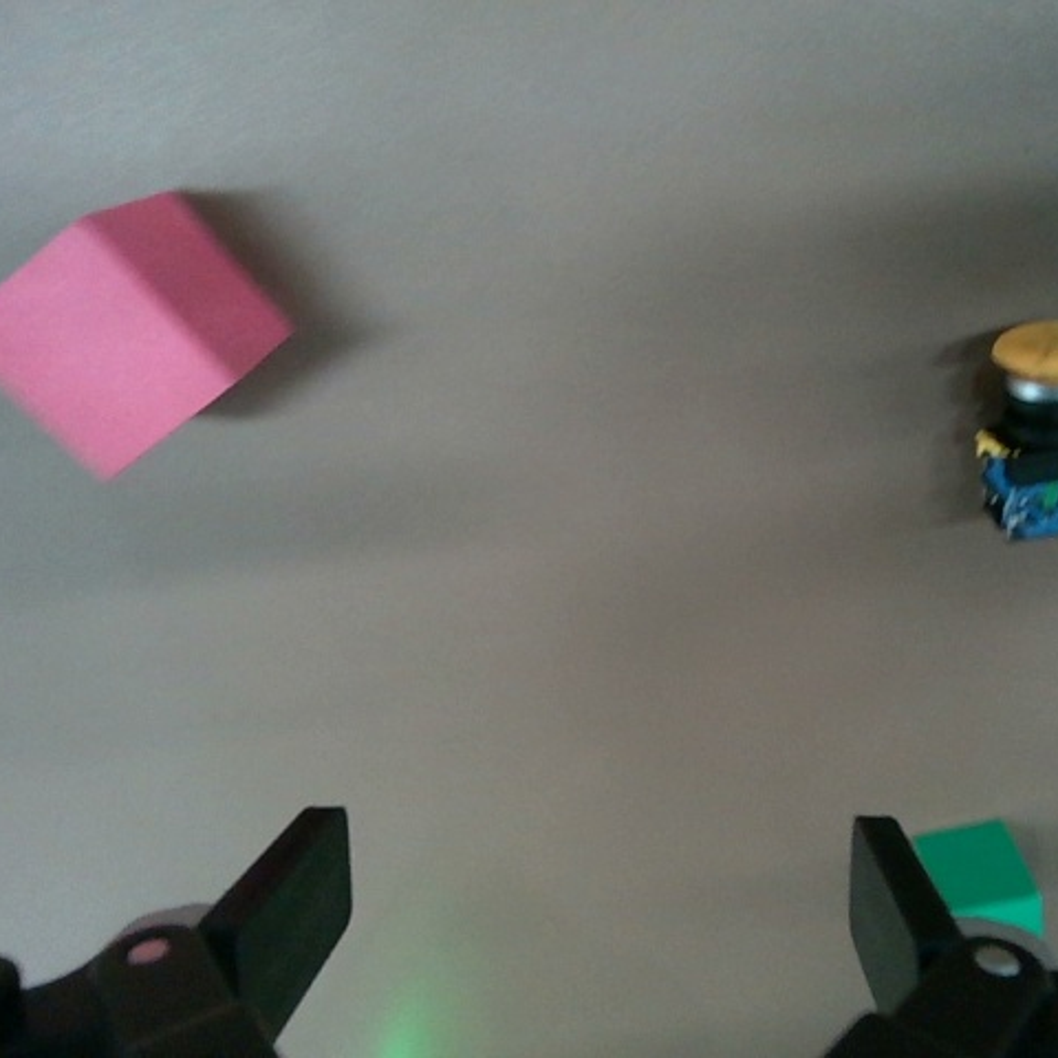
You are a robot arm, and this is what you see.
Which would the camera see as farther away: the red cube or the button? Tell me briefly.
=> My answer is the button.
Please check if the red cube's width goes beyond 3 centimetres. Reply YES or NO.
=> YES
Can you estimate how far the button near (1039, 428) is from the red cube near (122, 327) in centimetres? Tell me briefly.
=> roughly 31.0 centimetres
